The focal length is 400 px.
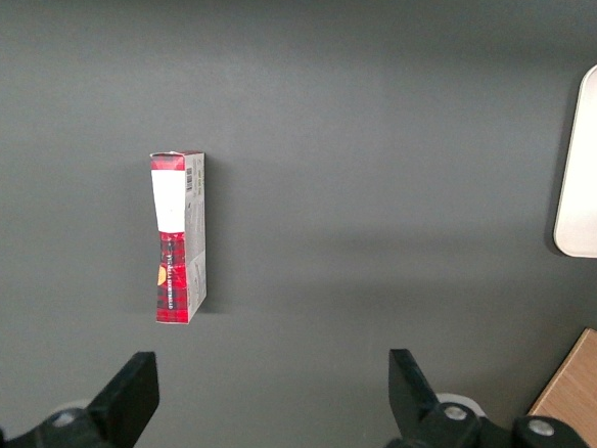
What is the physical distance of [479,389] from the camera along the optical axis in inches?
23.47

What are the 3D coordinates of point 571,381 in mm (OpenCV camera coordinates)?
(384, 220, 551)

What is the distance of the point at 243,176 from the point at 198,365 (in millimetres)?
286

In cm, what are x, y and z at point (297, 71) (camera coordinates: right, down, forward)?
(-0.1, -19.2, 49.8)

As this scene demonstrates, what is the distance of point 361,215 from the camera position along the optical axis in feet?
1.756

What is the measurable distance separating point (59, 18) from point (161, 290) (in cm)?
35.4

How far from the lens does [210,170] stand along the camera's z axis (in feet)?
1.709

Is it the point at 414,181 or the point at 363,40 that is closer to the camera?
the point at 363,40

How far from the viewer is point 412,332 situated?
22.48 inches

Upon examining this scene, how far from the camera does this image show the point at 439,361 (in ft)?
1.909

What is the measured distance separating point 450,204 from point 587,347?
0.285 metres

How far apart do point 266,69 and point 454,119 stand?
0.816 ft

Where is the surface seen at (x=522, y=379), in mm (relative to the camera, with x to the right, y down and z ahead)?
(336, 233, 587)

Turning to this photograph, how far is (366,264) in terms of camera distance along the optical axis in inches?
21.63

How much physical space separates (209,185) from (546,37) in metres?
0.465

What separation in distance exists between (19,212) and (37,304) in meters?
0.132

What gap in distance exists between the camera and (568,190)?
52.8cm

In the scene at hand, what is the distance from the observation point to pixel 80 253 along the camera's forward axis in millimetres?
542

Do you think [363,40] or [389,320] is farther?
[389,320]

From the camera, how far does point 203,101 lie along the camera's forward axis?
504 millimetres

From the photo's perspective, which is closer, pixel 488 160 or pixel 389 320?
pixel 488 160
